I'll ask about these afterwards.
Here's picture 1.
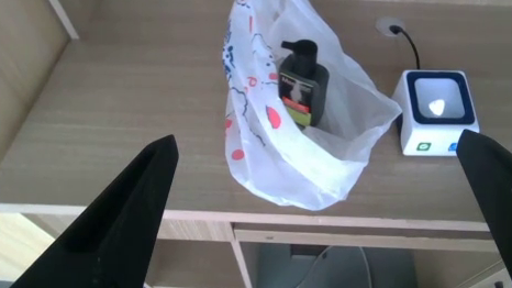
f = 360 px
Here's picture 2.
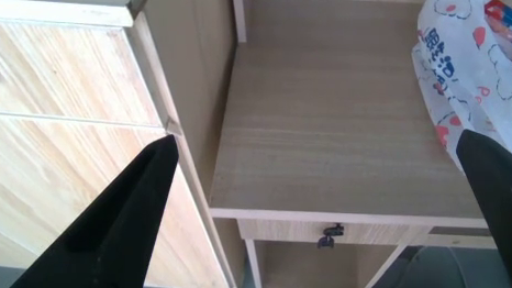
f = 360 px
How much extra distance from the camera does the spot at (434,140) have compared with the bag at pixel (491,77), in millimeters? The spot at (434,140) is farther by 86 mm.
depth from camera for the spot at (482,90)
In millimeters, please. Roughly 443 mm from the viewpoint.
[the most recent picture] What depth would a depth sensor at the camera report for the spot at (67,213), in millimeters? I'd estimate 652 mm.
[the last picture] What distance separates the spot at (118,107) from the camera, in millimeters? 386 mm, roughly.
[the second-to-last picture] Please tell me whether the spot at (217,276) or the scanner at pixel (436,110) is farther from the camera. The spot at (217,276), by depth.
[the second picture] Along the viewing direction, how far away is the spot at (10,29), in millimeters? Estimated at 320 mm.
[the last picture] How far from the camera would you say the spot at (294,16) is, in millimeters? I'd estimate 695 mm.
